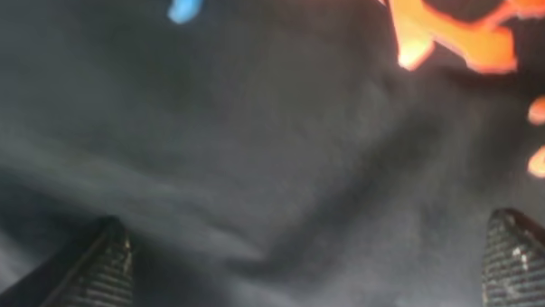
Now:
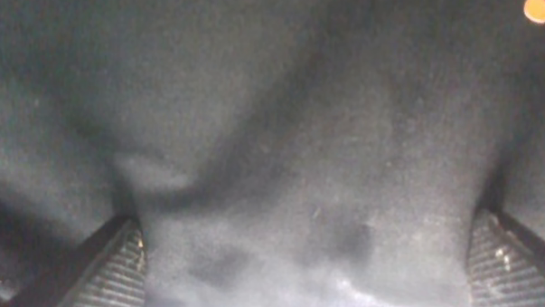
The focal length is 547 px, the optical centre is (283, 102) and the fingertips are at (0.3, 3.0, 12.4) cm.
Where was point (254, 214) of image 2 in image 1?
[310, 288]
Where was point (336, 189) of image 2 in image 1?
[375, 278]
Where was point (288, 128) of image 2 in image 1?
[341, 230]
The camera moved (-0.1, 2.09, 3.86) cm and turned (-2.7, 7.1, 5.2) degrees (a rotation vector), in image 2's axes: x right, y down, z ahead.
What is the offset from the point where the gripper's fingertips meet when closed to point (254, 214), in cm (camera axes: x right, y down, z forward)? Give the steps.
Same point in image 1: (310, 288)
Lens distortion: small
With the camera's turn undone = (310, 288) rotated by (2.7, -7.1, -5.2) degrees = (258, 260)
Disparity in y = 260 - 214 = 46 px
Pixels from centre = 260 - 102 = 158 px
Depth = (focal length * move down - pixels from centre * move ahead) / disparity = (547 * 2.09 - 158 * 3.86) / 46 = (1143.23 - 609.88) / 46 = 533.35 / 46 = 11.6 cm
Right of the camera = (x - centre x) * depth / focal length = (254 - 283) * 11.6 / 547 = -0.6 cm
Down from the camera = (y - centre y) * depth / focal length = (214 - 102) * 11.6 / 547 = 2.4 cm
From the fingertips = (right, down, depth) - fingertips = (-0.6, 2.4, 11.6) - (0.3, 3.0, 12.4) = (-0.9, -0.6, -0.8) cm
Between the fingers? yes
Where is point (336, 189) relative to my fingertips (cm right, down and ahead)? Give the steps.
Same point in image 1: (375, 278)
Lens distortion: small
With the camera's turn undone = (375, 278) rotated by (2.7, -7.1, -5.2) degrees = (320, 242)
Disparity in y = 242 - 189 = 53 px
Pixels from centre = 242 - 102 = 140 px
Depth = (focal length * move down - pixels from centre * move ahead) / disparity = (547 * 2.09 - 140 * 3.86) / 53 = (1143.23 - 540.4) / 53 = 602.83 / 53 = 11.4 cm
Right of the camera = (x - centre x) * depth / focal length = (336 - 283) * 11.4 / 547 = 1.1 cm
Down from the camera = (y - centre y) * depth / focal length = (189 - 102) * 11.4 / 547 = 1.8 cm
From the fingertips = (right, down, depth) - fingertips = (1.1, 1.8, 11.4) - (0.3, 3.0, 12.4) = (0.8, -1.2, -1.0) cm
Between the fingers? maybe
